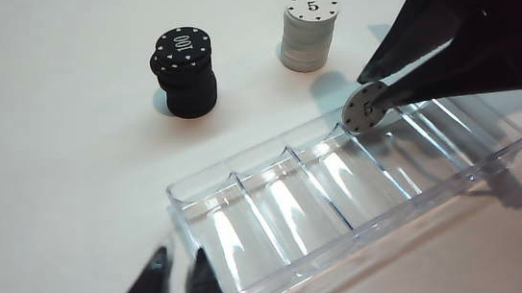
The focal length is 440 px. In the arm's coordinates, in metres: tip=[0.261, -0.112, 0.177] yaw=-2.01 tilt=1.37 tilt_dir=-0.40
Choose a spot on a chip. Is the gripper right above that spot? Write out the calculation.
Chip: pixel (367, 111)
Going straight down, the gripper lands: below the picture
Error right in the picture ~ 0.085 m
Error up in the picture ~ 0.160 m
Picture right, in the arm's axes = (cos(yaw), sin(yaw)) = (cos(-2.01), sin(-2.01)) = (-0.425, -0.905)
Picture up, in the arm's axes = (-sin(yaw), cos(yaw)) = (0.905, -0.425)
Move = error right * picture right + error up * picture up = 0.085 * (-0.425, -0.905) + 0.160 * (0.905, -0.425) = (0.109, -0.145) m
Goal = tip + move = (0.261, -0.112) + (0.109, -0.145) = (0.370, -0.257) m
Length of the move = sqrt(0.109**2 + (-0.145)**2) = 0.181 m
Lined up (within 0.02 m)? 0.181 >= 0.02, so no
